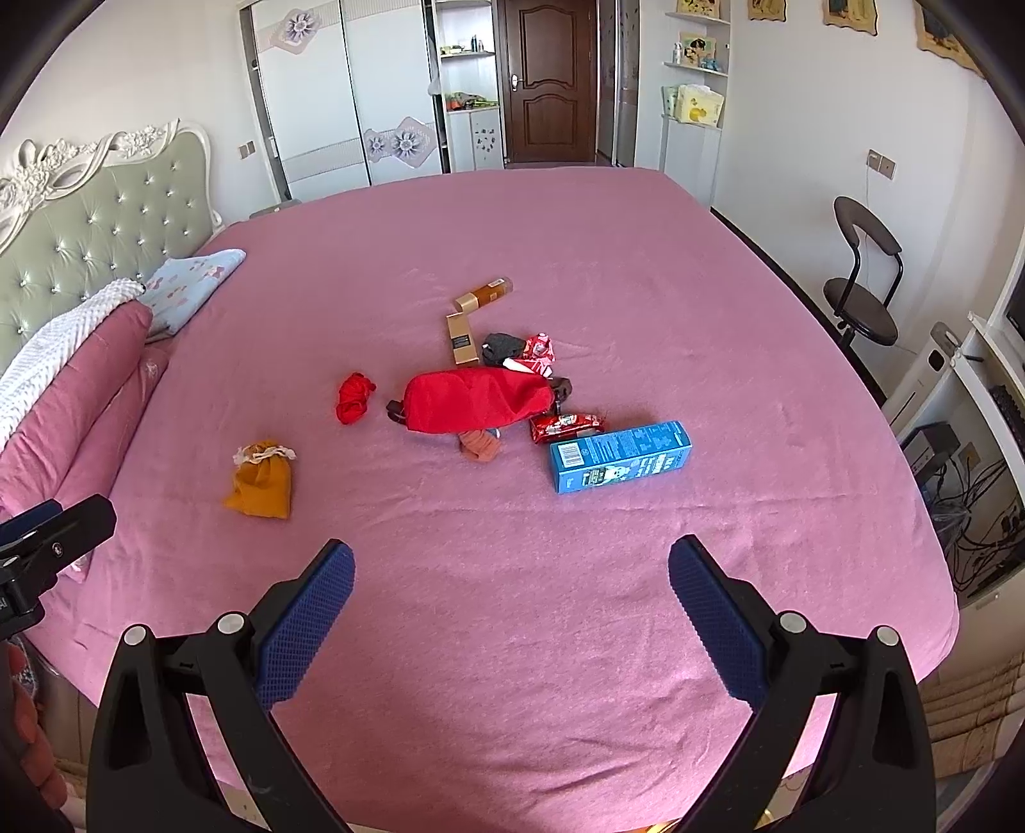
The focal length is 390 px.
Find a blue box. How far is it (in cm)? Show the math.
Pixel: (653, 449)
Endpoints: (616, 432), (626, 480)
Size in pixels = sqrt((626 - 616)^2 + (480 - 432)^2) = 49 px
Actual size: about 5.9 cm
Distance from the camera = focal length * actual size / size in pixels = 390 * 5.9 / 49 = 47.0 cm
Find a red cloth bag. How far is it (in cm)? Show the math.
Pixel: (457, 400)
Endpoints: (404, 408), (550, 387)
Size in pixels = sqrt((550 - 404)^2 + (408 - 387)^2) = 148 px
Actual size: about 19.3 cm
Distance from the camera = focal length * actual size / size in pixels = 390 * 19.3 / 148 = 50.9 cm
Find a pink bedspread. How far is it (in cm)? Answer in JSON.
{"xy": [514, 669], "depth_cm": 34.5}
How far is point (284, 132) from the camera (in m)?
1.685
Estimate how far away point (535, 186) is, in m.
1.200
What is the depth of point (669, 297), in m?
0.718
